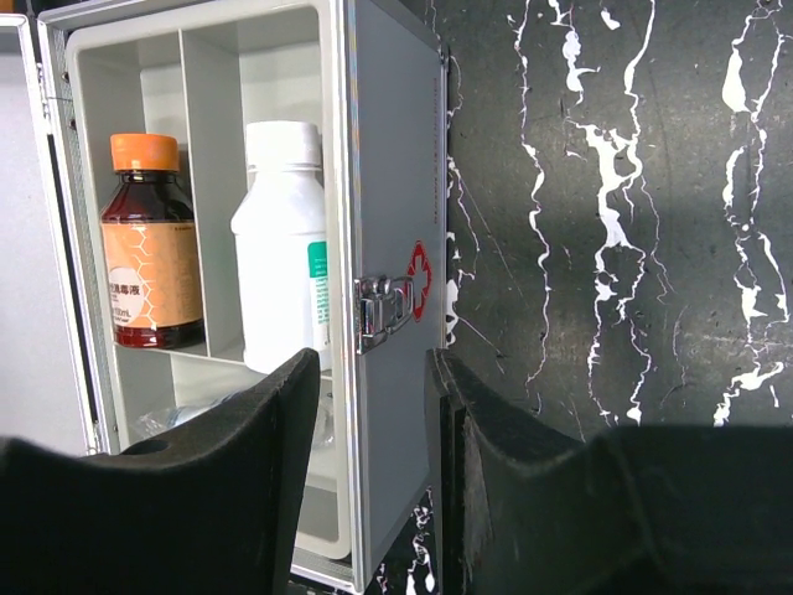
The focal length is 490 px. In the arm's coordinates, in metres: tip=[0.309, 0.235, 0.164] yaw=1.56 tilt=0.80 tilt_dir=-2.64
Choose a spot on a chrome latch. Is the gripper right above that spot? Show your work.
Chrome latch: pixel (384, 298)
Where the gripper would land: (492, 286)
Offset right in the image ≈ -0.018 m
Offset up in the image ≈ 0.009 m, ignoring height (the point only appears below the landing spot because of the viewpoint)
Image right, in the arm's axes = (cos(yaw), sin(yaw)) = (cos(1.56), sin(1.56)) = (0.011, 1.000)
Image up, in the arm's axes = (-sin(yaw), cos(yaw)) = (-1.000, 0.011)
Move = offset right * image right + offset up * image up = -0.018 * (0.011, 1.000) + 0.009 * (-1.000, 0.011) = (-0.009, -0.018) m
New position = tip + move = (0.309, 0.235) + (-0.009, -0.018) = (0.300, 0.217) m
Length of the move = sqrt((-0.009)^2 + (-0.018)^2) = 0.02012 m
Lined up (within 0.02 m)? 0.02012 >= 0.02, so no
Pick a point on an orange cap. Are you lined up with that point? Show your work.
Orange cap: pixel (136, 151)
Where the gripper would land: (492, 286)
Offset right in the image ≈ -0.135 m
Offset up in the image ≈ 0.068 m
Image right, in the arm's axes = (cos(yaw), sin(yaw)) = (cos(1.56), sin(1.56)) = (0.011, 1.000)
Image up, in the arm's axes = (-sin(yaw), cos(yaw)) = (-1.000, 0.011)
Move = offset right * image right + offset up * image up = -0.135 * (0.011, 1.000) + 0.068 * (-1.000, 0.011) = (-0.069, -0.134) m
New position = tip + move = (0.309, 0.235) + (-0.069, -0.134) = (0.240, 0.101) m
Length of the move = sqrt((-0.069)^2 + (-0.134)^2) = 0.151 m
Lined up (within 0.02 m)? 0.151 >= 0.02, so no
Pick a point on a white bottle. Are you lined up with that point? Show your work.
White bottle: pixel (279, 220)
Where the gripper would land: (492, 286)
Offset right in the image ≈ -0.051 m
Offset up in the image ≈ 0.039 m
Image right, in the arm's axes = (cos(yaw), sin(yaw)) = (cos(1.56), sin(1.56)) = (0.011, 1.000)
Image up, in the arm's axes = (-sin(yaw), cos(yaw)) = (-1.000, 0.011)
Move = offset right * image right + offset up * image up = -0.051 * (0.011, 1.000) + 0.039 * (-1.000, 0.011) = (-0.040, -0.051) m
New position = tip + move = (0.309, 0.235) + (-0.040, -0.051) = (0.269, 0.184) m
Length of the move = sqrt((-0.040)^2 + (-0.051)^2) = 0.065 m
Lined up (within 0.02 m)? 0.065 >= 0.02, so no
